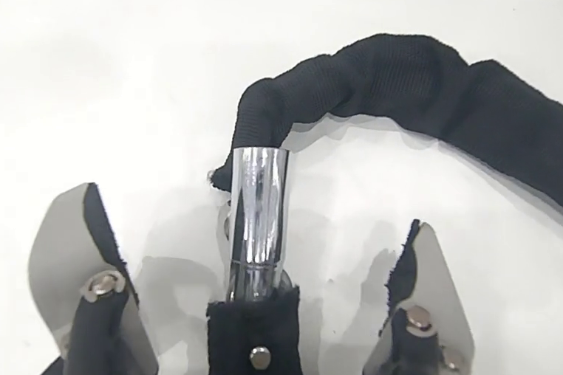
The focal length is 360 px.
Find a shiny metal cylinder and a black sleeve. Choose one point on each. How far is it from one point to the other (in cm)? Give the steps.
Shiny metal cylinder: at (259, 169), depth ≈ 10.5 cm
Black sleeve: at (555, 153), depth ≈ 12.0 cm
Difference in the image plane ≈ 10.6 cm
Depth difference = 12.0 - 10.5 = 1.5 cm
Total distance = √(difference in the image plane² + depth difference²) = √(10.6² + 1.5²) = 10.7 cm
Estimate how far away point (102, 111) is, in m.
0.17
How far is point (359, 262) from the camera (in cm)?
13.6
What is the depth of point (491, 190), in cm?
13.9
